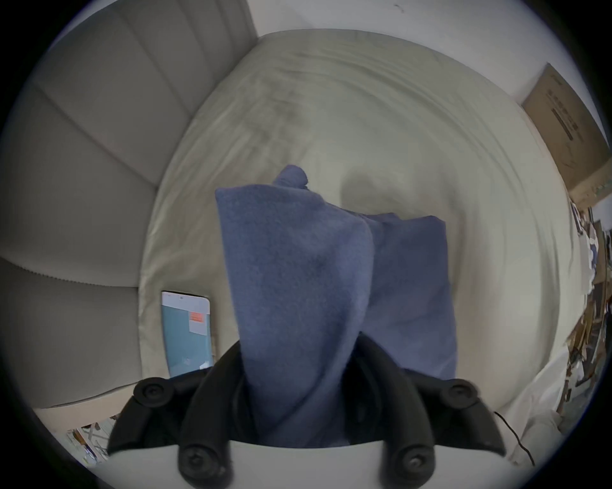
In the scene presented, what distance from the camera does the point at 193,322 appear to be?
171 mm

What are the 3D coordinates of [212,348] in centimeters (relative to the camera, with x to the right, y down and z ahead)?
(-10.5, 11.6, 16.4)

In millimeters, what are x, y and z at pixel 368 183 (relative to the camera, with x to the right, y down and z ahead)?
(72, -71, 194)

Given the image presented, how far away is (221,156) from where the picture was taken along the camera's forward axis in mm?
225

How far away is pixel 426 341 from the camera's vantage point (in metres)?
0.146

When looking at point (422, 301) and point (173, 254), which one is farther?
point (173, 254)

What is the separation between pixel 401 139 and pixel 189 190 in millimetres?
311

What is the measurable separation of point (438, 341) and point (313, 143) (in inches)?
11.09

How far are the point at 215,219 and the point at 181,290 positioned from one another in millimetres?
99

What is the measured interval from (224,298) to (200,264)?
0.053 metres

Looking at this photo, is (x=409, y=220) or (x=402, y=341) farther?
(x=409, y=220)

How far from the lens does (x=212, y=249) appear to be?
195mm

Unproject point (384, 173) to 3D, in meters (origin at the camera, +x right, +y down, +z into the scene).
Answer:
(0.094, -0.088, 0.195)

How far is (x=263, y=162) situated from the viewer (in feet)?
0.701

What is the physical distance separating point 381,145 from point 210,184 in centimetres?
23.6

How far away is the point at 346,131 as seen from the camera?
21.3cm

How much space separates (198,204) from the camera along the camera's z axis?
0.692ft

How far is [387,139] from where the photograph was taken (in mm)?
206

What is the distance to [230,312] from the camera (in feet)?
0.573

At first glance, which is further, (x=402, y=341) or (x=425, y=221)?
(x=425, y=221)

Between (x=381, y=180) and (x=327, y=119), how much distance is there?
12.4 cm

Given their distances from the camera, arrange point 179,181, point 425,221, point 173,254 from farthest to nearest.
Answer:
point 179,181
point 173,254
point 425,221

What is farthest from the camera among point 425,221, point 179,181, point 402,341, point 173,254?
point 179,181
